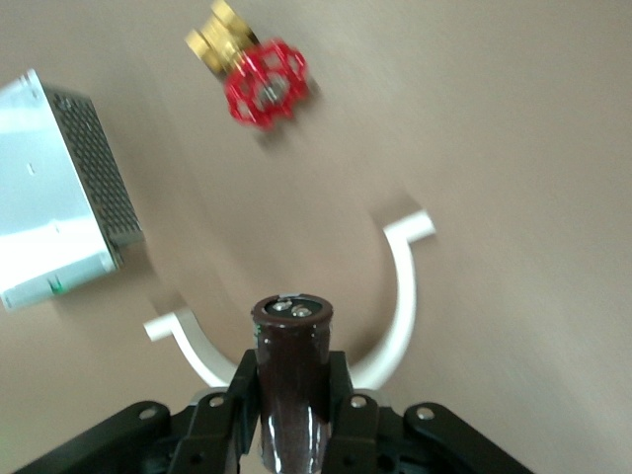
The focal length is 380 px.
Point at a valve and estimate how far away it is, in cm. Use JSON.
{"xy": [259, 79], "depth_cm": 20.0}
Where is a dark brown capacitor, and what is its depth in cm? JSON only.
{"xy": [292, 380], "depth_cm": 13.2}
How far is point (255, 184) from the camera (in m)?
0.25
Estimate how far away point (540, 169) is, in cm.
21.6
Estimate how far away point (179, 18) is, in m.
0.25
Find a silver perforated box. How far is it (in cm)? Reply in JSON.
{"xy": [59, 188], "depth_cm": 23.9}
